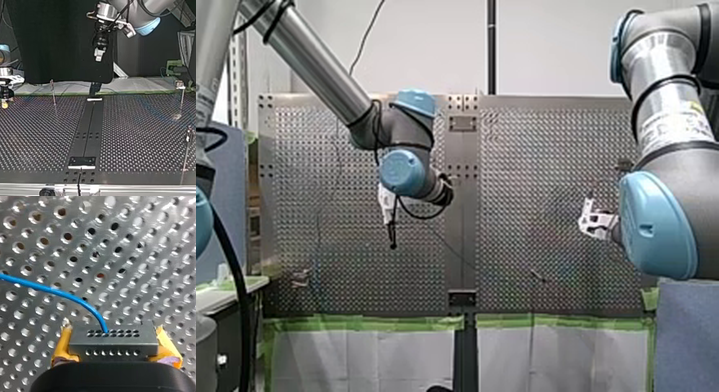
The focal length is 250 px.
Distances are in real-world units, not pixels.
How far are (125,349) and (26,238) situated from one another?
0.442 feet

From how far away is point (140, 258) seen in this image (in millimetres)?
216

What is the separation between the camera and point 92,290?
22.8 centimetres

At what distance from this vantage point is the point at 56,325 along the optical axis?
239 millimetres

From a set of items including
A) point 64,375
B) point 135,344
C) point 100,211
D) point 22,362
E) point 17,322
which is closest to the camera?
point 64,375

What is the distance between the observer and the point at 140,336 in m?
0.116

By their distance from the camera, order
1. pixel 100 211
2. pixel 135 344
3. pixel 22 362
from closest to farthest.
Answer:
pixel 135 344 → pixel 100 211 → pixel 22 362

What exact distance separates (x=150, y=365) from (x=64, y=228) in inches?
5.92

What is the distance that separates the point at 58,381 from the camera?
7.8 centimetres

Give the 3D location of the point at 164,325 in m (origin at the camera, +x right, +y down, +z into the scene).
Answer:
(0.068, 0.032, 0.247)

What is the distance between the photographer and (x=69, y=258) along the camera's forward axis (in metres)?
0.214

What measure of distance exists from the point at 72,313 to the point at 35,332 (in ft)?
0.136

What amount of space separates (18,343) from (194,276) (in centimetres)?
18.2

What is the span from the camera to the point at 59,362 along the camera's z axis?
4.52 inches

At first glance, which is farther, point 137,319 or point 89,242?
point 137,319

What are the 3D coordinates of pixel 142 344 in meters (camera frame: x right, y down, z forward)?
(0.020, 0.023, 0.111)

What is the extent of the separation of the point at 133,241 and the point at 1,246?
10.9 centimetres

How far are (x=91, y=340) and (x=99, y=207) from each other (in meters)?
0.121

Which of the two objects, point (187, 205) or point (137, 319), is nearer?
point (187, 205)

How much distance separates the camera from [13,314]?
0.232 metres

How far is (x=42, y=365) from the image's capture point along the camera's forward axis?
0.259 m

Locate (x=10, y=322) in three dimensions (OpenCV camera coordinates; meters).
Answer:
(-0.082, 0.027, 0.235)

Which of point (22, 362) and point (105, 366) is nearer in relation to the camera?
point (105, 366)
